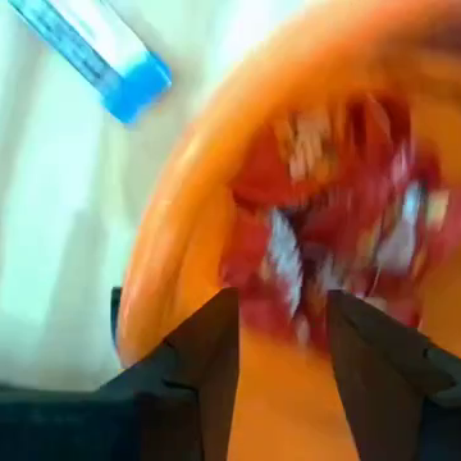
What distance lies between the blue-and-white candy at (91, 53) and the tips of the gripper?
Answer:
5.5 inches
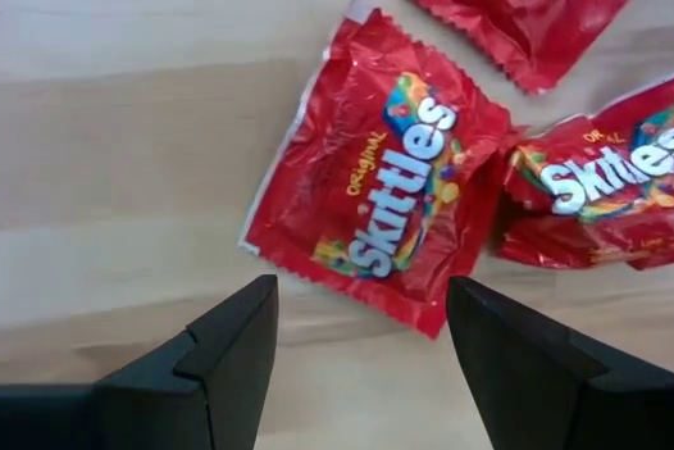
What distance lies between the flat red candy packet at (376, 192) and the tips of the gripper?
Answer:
1.3 inches
